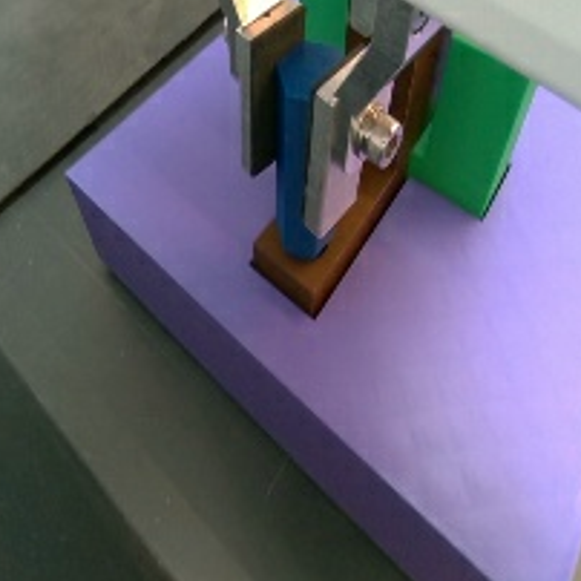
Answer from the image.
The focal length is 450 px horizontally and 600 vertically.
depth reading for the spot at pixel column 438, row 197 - 20.3 cm.
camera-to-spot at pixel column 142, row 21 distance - 32.1 cm.
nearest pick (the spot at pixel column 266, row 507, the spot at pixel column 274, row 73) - The spot at pixel column 274, row 73.
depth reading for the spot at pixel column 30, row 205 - 27.6 cm.
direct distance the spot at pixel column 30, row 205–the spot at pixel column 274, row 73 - 21.2 cm.
